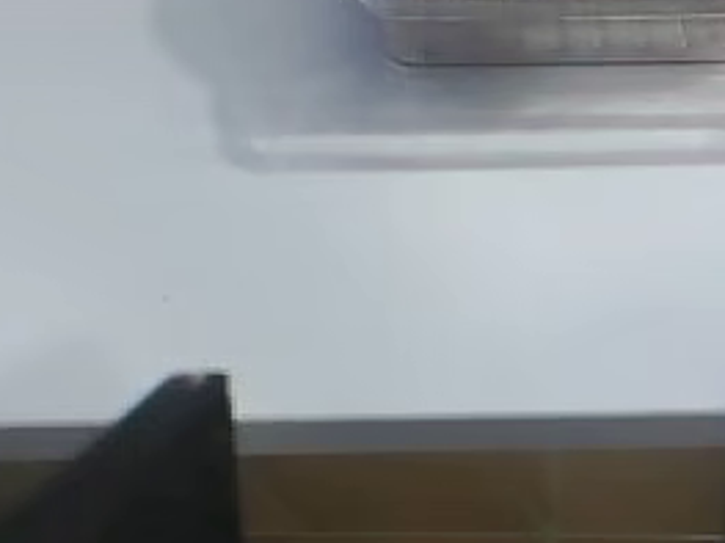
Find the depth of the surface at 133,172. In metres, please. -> 0.279
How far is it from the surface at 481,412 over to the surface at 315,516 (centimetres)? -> 74.6
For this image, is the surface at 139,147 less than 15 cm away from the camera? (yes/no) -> no
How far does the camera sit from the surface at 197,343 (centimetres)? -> 25.8
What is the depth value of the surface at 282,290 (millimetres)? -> 263
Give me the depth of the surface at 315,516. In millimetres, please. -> 976
